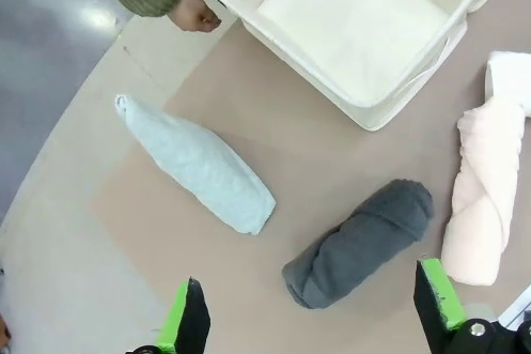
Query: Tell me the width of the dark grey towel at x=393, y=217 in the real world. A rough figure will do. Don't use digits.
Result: seventy-one millimetres
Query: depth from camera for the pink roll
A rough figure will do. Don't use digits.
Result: three hundred ninety-eight millimetres
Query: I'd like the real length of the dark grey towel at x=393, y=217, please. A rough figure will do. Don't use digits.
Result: two hundred eight millimetres
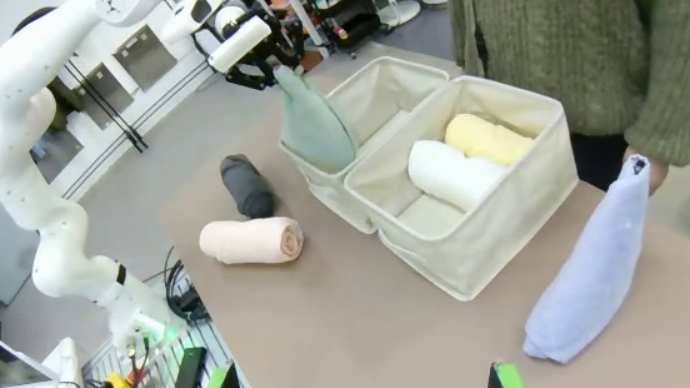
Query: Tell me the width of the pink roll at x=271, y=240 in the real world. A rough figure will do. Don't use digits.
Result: seventy-five millimetres
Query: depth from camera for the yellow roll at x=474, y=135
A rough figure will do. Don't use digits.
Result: six hundred ninety millimetres
